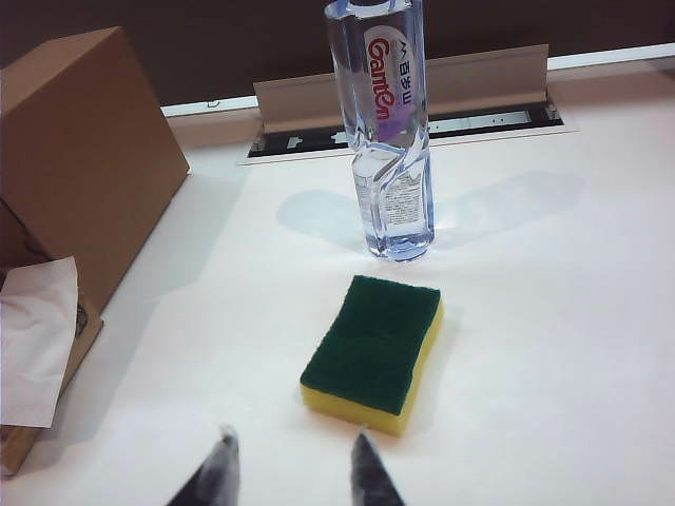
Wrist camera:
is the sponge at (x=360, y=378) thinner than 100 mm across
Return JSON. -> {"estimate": true}
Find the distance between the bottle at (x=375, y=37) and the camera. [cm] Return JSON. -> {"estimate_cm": 28.7}
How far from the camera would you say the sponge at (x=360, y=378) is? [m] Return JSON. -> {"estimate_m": 0.304}
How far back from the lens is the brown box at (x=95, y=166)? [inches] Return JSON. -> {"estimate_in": 16.9}
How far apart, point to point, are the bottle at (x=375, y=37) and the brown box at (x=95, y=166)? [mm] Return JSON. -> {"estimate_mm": 283}
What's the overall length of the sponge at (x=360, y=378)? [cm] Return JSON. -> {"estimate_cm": 10.4}
